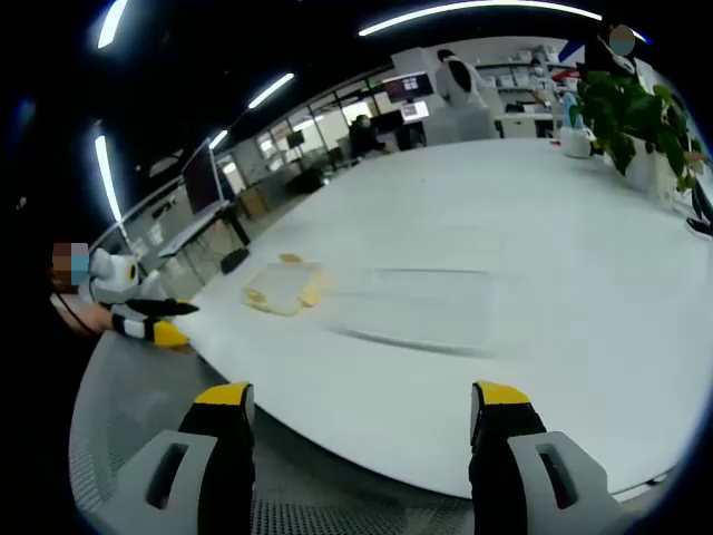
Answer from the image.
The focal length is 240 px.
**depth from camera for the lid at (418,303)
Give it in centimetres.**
25.1 cm

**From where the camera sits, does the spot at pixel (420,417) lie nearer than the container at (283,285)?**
Yes

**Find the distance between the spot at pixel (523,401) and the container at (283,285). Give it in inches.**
14.8 in

